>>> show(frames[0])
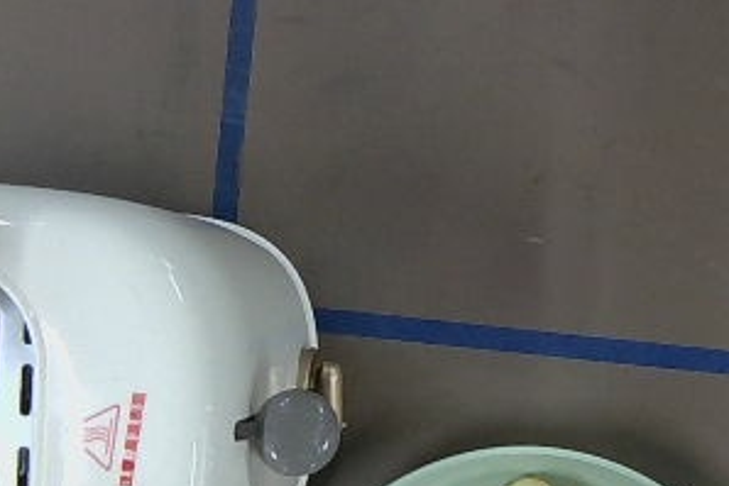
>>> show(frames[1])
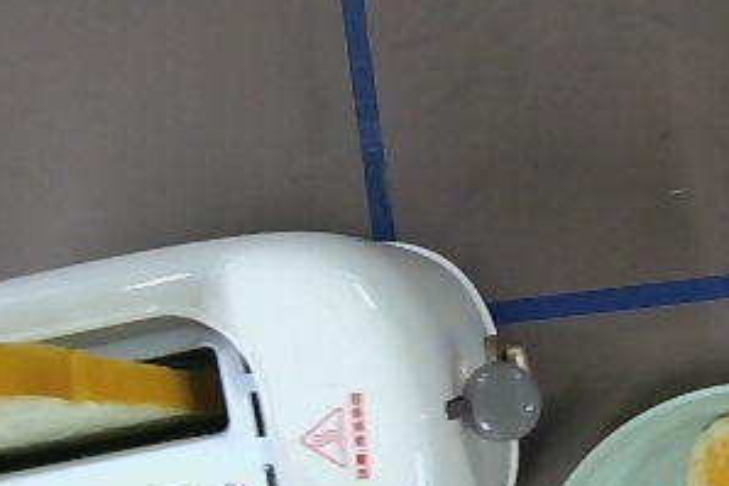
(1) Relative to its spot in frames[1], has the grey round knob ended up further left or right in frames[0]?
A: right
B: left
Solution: B
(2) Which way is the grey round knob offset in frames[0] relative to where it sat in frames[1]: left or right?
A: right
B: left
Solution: B
